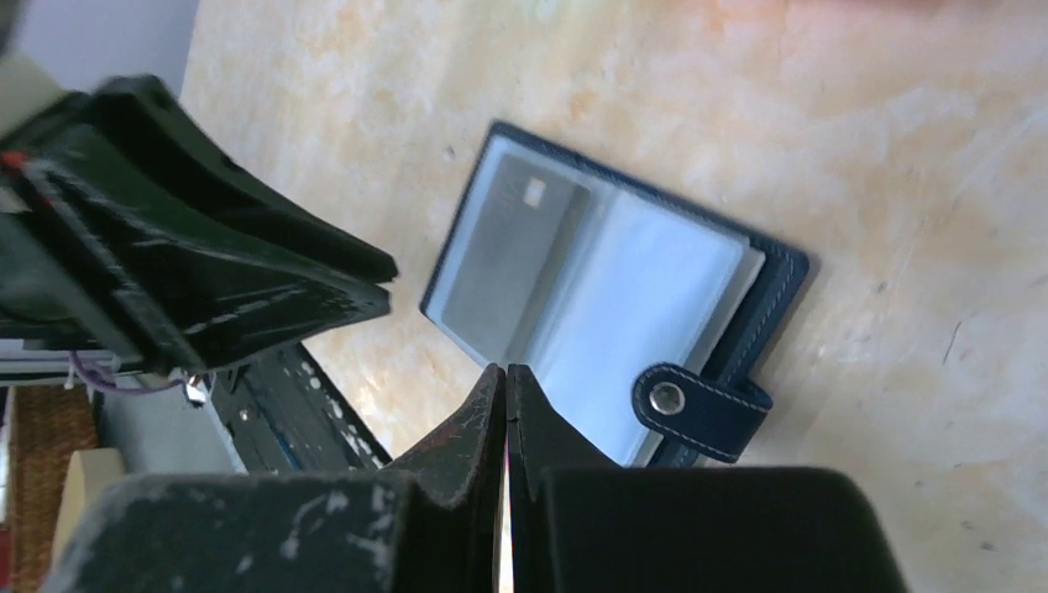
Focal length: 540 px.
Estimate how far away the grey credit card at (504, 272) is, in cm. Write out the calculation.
Real size ≈ 8.4 cm
Edge pixels: (473, 346), (549, 171)
Apparent size = √((549 − 473)² + (346 − 171)²) = 191 px
Distance = focal length × real size / apparent size = 540 × 8.4 / 191 = 23.7 cm
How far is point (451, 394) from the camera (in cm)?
26.8
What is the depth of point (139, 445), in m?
0.607
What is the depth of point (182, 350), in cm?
20.6
